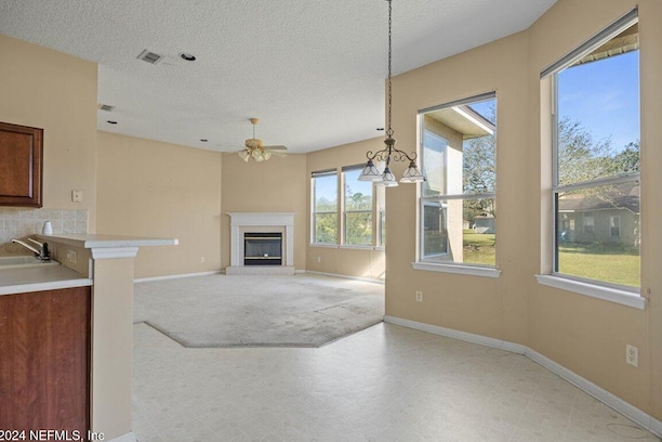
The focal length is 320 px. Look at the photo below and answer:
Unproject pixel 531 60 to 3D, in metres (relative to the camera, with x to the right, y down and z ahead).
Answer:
(1.86, -1.49, 3.03)

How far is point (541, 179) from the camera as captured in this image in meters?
2.88

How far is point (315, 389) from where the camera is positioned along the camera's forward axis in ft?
7.93

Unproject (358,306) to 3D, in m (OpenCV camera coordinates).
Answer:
(0.41, 1.27, 4.82)

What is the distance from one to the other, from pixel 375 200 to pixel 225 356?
15.5 ft

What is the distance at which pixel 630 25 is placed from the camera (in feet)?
7.16

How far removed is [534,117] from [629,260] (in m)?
1.44

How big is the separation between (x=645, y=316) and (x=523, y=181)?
1457 millimetres

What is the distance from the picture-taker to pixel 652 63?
2.00m

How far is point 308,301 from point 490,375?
9.78 ft

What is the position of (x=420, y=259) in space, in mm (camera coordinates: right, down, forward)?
(1054, 457, 3831)

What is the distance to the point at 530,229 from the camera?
119 inches

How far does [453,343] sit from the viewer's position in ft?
10.9

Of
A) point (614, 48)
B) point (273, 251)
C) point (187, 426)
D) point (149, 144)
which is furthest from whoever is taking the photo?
point (273, 251)

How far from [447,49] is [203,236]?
21.3 feet

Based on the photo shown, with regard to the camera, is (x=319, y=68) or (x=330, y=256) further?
(x=330, y=256)

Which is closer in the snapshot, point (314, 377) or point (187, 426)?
point (187, 426)

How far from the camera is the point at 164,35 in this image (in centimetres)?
313

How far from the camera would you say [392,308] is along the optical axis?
403 cm

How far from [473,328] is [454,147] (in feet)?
6.56

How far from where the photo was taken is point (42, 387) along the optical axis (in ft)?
5.20

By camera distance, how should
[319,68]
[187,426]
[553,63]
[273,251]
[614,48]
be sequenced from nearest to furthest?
1. [187,426]
2. [614,48]
3. [553,63]
4. [319,68]
5. [273,251]
